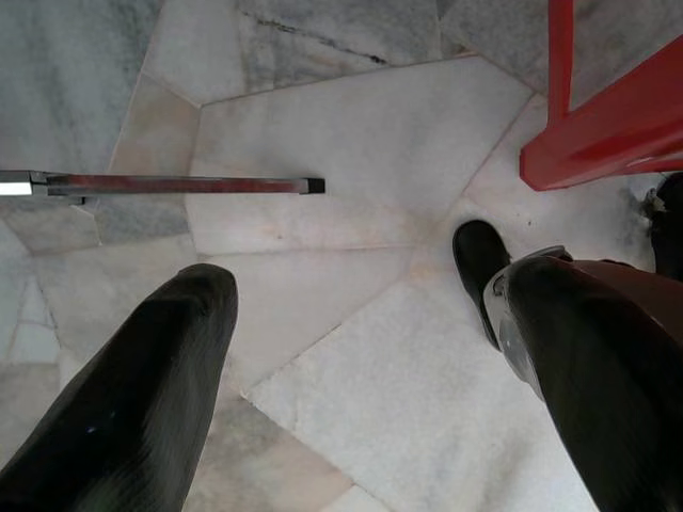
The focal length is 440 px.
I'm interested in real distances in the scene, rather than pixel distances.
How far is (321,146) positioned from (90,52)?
396 millimetres

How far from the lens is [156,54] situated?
25.65 inches

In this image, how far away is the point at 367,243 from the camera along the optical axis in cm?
63.3

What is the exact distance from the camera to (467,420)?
2.088ft

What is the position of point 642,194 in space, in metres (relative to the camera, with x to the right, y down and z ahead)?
(0.383, -0.079, 0.556)

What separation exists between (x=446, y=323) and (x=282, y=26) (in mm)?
485

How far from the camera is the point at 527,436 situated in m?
0.62

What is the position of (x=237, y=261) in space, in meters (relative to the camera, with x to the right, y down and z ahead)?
(-0.165, 0.010, 0.670)

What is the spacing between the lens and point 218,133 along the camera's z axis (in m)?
0.65

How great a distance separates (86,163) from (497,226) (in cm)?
64.0

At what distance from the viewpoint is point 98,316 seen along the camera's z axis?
727mm

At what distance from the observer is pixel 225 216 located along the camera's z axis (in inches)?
26.13

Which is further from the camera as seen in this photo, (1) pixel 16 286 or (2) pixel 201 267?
(1) pixel 16 286

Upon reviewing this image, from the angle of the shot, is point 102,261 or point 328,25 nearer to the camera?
point 328,25

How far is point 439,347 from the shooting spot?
0.63 meters

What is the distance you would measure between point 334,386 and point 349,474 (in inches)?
5.69

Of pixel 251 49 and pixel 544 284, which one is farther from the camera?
pixel 251 49

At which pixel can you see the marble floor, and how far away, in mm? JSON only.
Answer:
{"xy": [352, 160], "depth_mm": 623}
